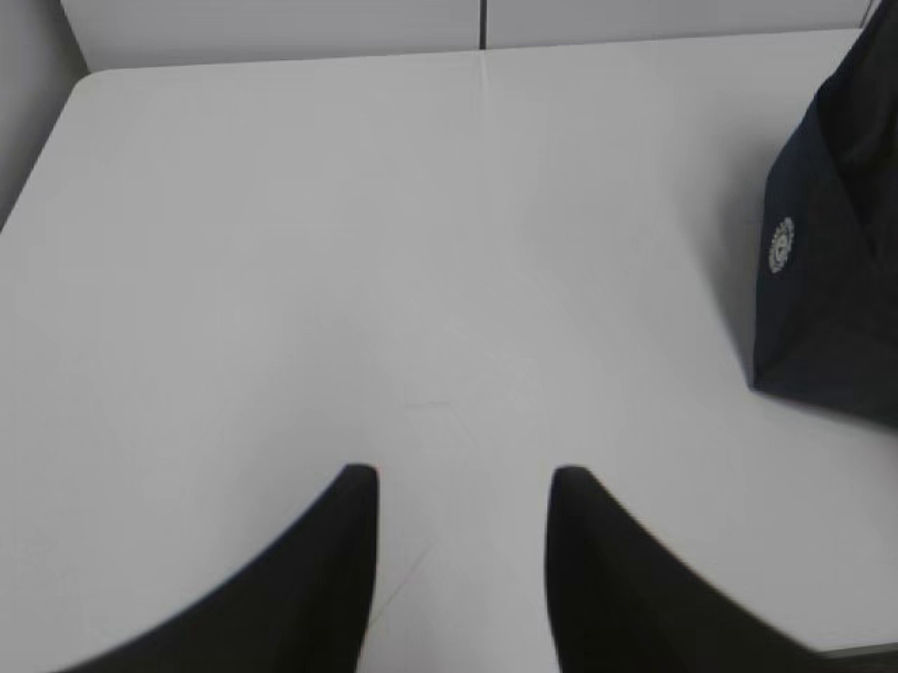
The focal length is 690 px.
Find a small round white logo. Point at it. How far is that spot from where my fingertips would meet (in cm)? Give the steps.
Where the fingertips would meet: at (464, 517), depth ≈ 12.0 cm
Small round white logo: at (782, 246), depth ≈ 41.8 cm
Forward = object depth − fingertip depth = 41.8 − 12.0 = 29.8 cm
Right of the fingertips ≈ 19.8 cm
Down from the fingertips ≈ -7.6 cm
Straight-line distance = √(forward² + right² + down²) = √(29.8² + 19.8² + (-7.6)²) = 36.6 cm
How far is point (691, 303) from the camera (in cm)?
46.6
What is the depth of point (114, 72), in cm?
67.2
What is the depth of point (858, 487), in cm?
37.6
